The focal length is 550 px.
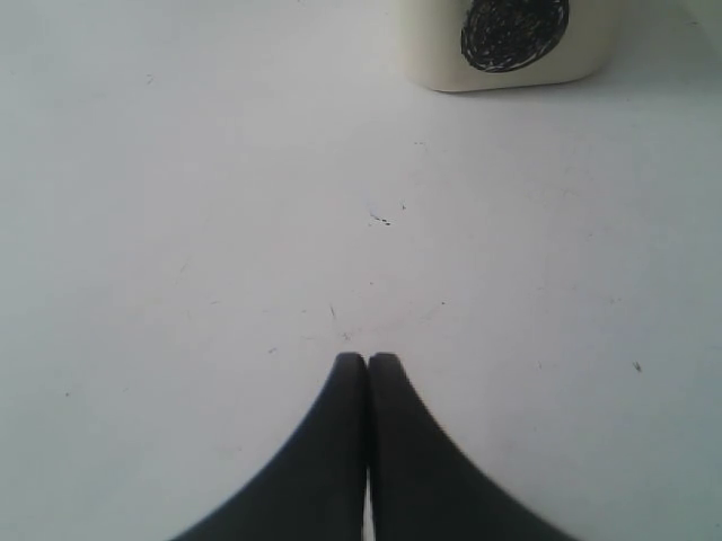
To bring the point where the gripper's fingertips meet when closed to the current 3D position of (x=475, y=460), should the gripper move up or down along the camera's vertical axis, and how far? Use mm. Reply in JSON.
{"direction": "down", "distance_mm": 54}

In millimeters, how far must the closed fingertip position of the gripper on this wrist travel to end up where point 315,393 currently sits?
135

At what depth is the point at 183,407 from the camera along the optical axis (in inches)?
9.79

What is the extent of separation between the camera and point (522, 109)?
39.3 centimetres

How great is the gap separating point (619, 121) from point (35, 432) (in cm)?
38.0

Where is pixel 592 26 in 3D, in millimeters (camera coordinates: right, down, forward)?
(154, -144, 368)

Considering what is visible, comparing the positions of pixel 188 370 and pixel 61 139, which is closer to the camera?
pixel 188 370

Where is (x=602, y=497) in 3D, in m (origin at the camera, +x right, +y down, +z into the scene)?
(0.091, 0.094, 0.210)

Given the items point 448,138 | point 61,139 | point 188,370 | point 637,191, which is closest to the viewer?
point 188,370

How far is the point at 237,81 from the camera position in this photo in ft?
1.47

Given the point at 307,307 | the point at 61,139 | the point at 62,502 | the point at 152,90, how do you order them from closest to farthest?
the point at 62,502
the point at 307,307
the point at 61,139
the point at 152,90

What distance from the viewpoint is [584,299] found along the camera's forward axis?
0.28 m

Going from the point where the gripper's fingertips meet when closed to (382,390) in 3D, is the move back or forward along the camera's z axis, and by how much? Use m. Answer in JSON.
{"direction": "back", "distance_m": 0.022}

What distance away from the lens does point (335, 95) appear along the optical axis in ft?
1.39

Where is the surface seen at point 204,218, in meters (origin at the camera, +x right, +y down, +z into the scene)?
(-0.093, -0.017, 0.337)

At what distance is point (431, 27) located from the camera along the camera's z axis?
1.199 ft

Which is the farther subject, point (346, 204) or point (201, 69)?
point (201, 69)

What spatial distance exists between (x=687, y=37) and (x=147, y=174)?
425 millimetres

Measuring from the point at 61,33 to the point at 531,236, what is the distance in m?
0.48

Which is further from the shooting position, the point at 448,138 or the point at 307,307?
the point at 448,138

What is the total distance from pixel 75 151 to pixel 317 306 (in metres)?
0.23

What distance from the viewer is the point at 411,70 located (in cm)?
41.2

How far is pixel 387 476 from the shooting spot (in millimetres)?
74

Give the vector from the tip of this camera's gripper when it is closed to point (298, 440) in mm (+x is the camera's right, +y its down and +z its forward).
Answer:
(-11, -3, -37)

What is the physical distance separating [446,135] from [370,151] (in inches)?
2.10

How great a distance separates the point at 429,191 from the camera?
1.115 feet

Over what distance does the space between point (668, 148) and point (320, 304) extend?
24.3 cm
